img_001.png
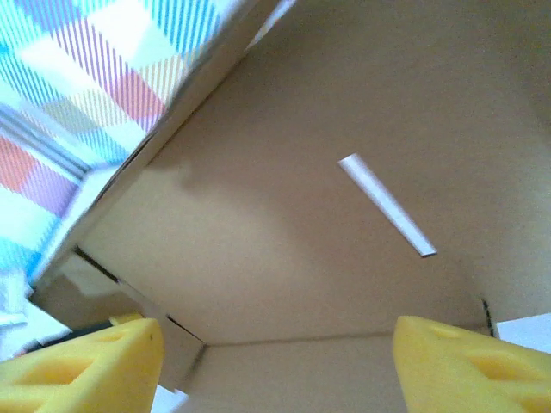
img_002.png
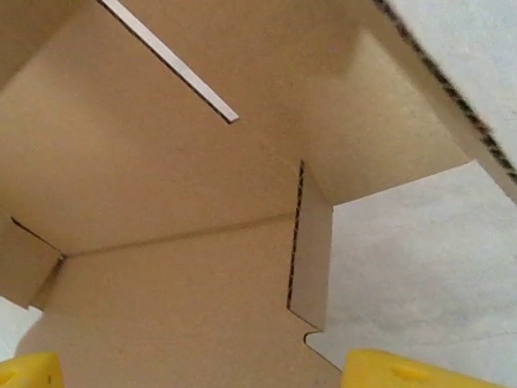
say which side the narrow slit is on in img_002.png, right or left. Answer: left
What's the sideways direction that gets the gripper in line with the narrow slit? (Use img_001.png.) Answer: right
